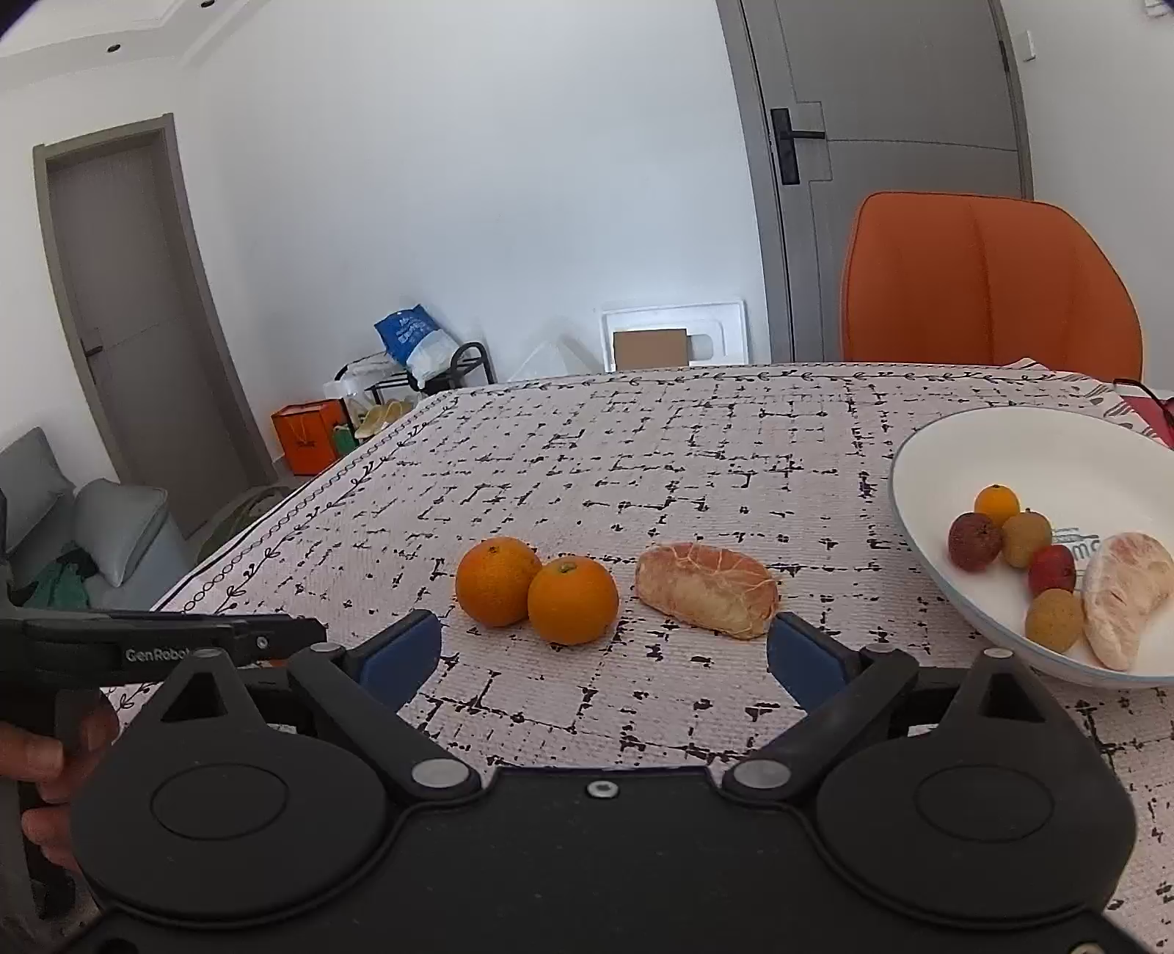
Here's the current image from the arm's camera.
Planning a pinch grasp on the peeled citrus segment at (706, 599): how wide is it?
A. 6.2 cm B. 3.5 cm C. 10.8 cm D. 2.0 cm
B
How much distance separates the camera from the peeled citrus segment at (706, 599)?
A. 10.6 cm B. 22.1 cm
B
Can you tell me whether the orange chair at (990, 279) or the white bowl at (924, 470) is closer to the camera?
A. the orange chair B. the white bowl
B
